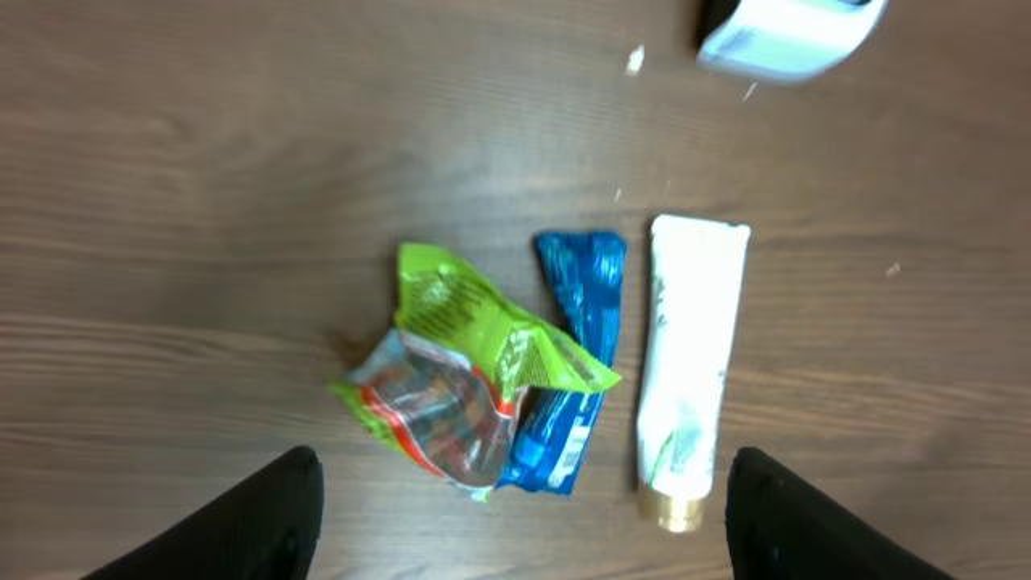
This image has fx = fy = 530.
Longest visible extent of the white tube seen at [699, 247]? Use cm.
21.2cm.
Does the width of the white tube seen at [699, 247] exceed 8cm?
Nope.
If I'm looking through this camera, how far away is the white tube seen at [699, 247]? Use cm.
36.5cm.
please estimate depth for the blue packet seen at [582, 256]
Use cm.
34.0cm.
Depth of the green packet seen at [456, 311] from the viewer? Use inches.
11.9in.
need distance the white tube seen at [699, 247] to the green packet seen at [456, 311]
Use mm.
180mm.
